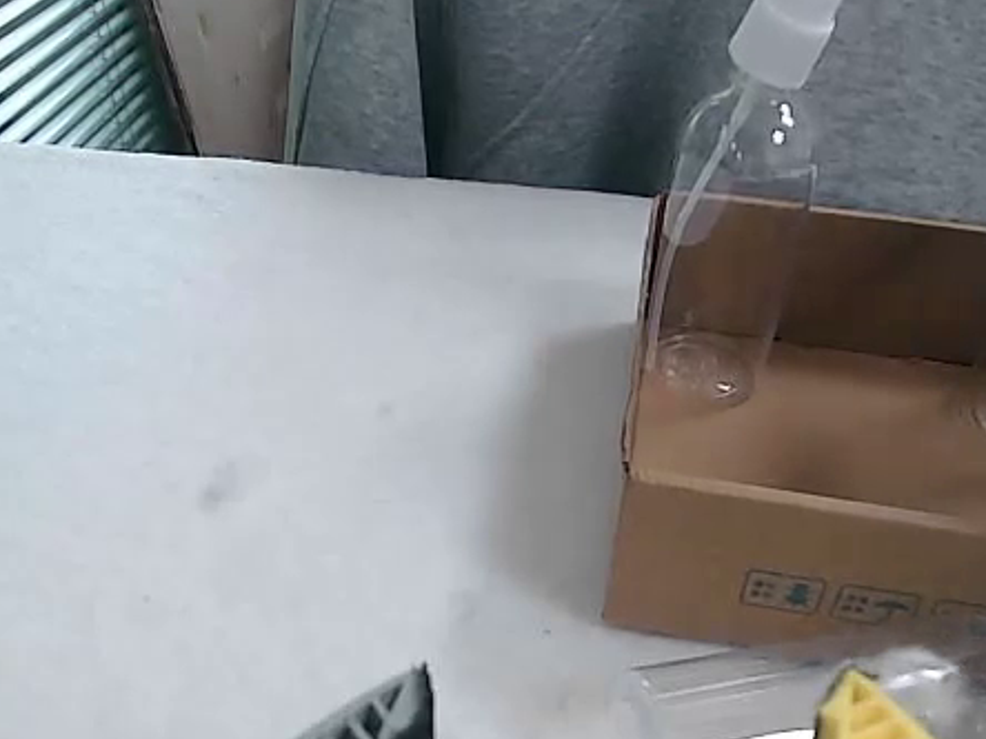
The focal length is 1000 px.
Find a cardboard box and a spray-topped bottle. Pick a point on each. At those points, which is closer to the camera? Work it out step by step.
Cardboard box: pixel (876, 547), depth ≈ 25.2 cm
Spray-topped bottle: pixel (742, 180), depth ≈ 31.5 cm
Comparison: 25.2 < 31.5
Answer: cardboard box
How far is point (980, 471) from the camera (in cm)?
35.9
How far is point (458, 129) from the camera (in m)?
0.551
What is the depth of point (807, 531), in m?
0.252
